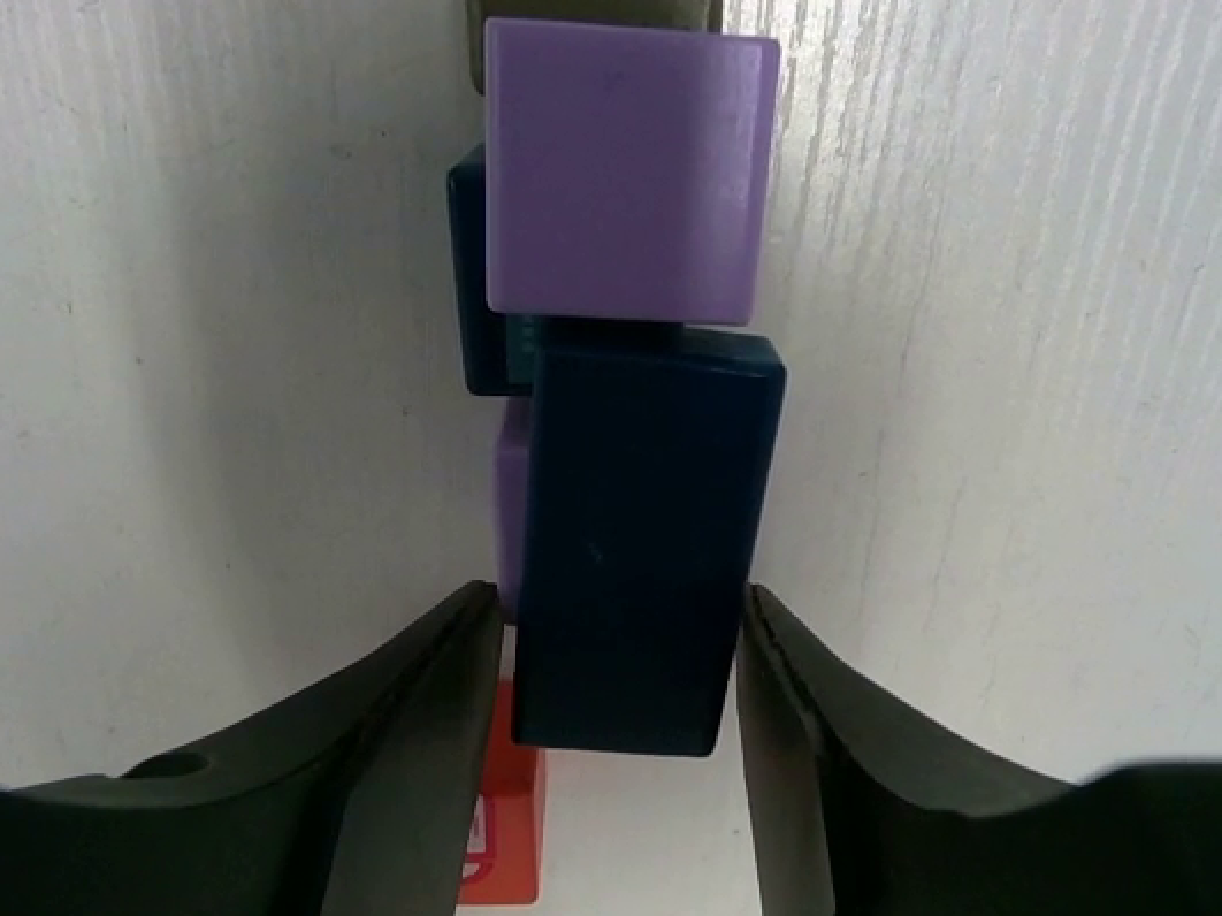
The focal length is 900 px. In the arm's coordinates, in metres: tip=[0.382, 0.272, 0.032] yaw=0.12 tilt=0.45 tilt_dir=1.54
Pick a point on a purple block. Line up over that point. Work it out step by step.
Purple block: pixel (624, 132)
Going straight down, the gripper lands at: (616, 601)
Gap right in the picture ≈ 0.001 m
Gap up in the picture ≈ 0.073 m
Picture right, in the arm's axes = (cos(yaw), sin(yaw)) = (cos(0.12), sin(0.12)) = (0.993, 0.120)
Picture up, in the arm's axes = (-sin(yaw), cos(yaw)) = (-0.120, 0.993)
Move = gap right × picture right + gap up × picture up = 0.001 × (0.993, 0.120) + 0.073 × (-0.120, 0.993) = (-0.008, 0.073) m
New position = tip + move = (0.382, 0.272) + (-0.008, 0.073) = (0.374, 0.345) m
Distance to move = √((-0.008)² + 0.073²) = 0.073 m
Lined up before moving (within 0.02 m)? 0.073 ≥ 0.02, so no
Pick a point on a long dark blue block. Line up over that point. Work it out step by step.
Long dark blue block: pixel (650, 417)
Going straight down, the gripper lands at: (616, 601)
Gap right in the picture ≈ 0.003 m
Gap up in the picture ≈ 0.042 m
Picture right, in the arm's axes = (cos(yaw), sin(yaw)) = (cos(0.12), sin(0.12)) = (0.993, 0.120)
Picture up, in the arm's axes = (-sin(yaw), cos(yaw)) = (-0.120, 0.993)
Move = gap right × picture right + gap up × picture up = 0.003 × (0.993, 0.120) + 0.042 × (-0.120, 0.993) = (-0.002, 0.042) m
New position = tip + move = (0.382, 0.272) + (-0.002, 0.042) = (0.380, 0.314) m
Distance to move = √((-0.002)² + 0.042²) = 0.042 m
Lined up before moving (within 0.02 m)? 0.042 ≥ 0.02, so no
